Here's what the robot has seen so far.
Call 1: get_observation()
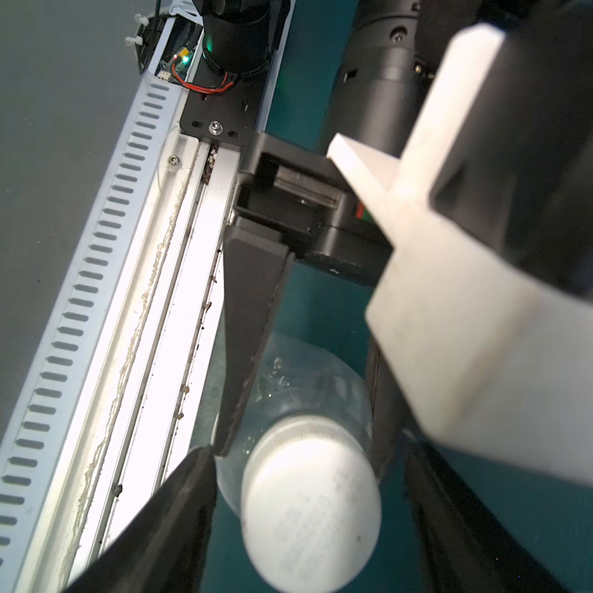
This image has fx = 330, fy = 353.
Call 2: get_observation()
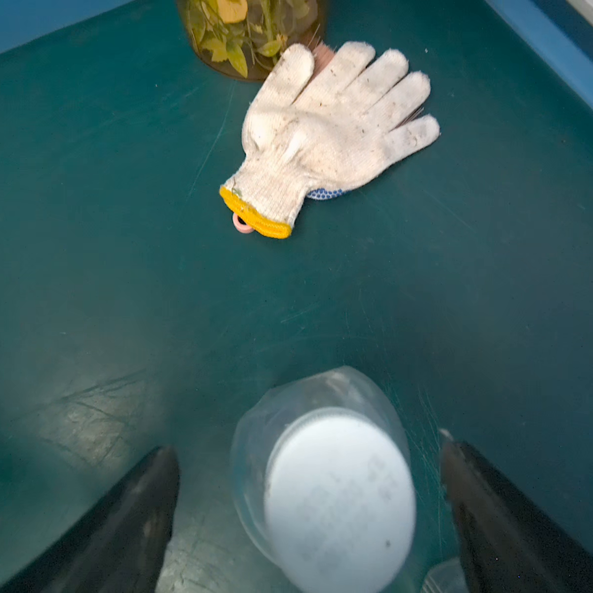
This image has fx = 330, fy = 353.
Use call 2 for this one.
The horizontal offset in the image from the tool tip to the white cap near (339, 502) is 0.8 centimetres to the right.
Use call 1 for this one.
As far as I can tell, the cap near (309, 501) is 8.5 centimetres from the camera.
